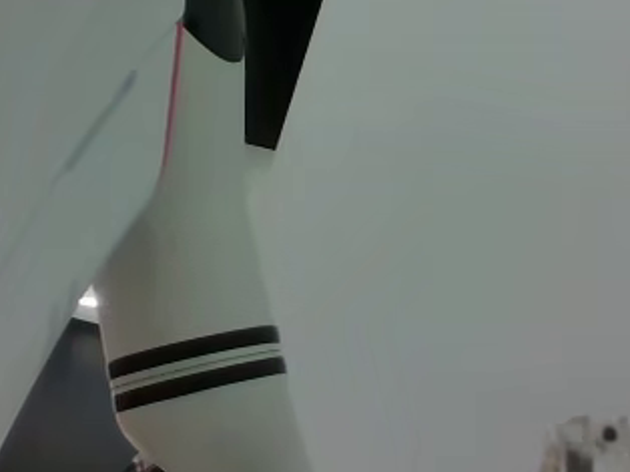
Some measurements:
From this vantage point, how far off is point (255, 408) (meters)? 0.452 m
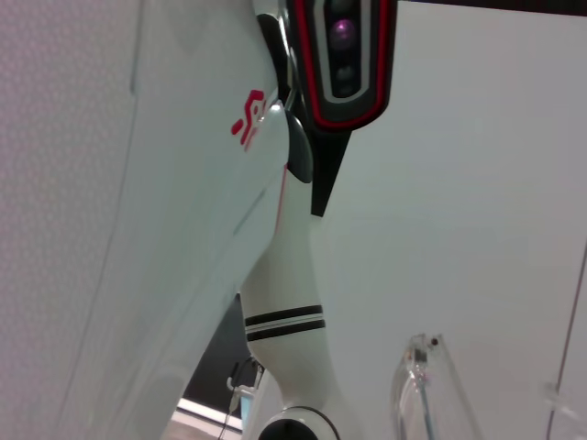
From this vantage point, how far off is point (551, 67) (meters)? 0.820 m
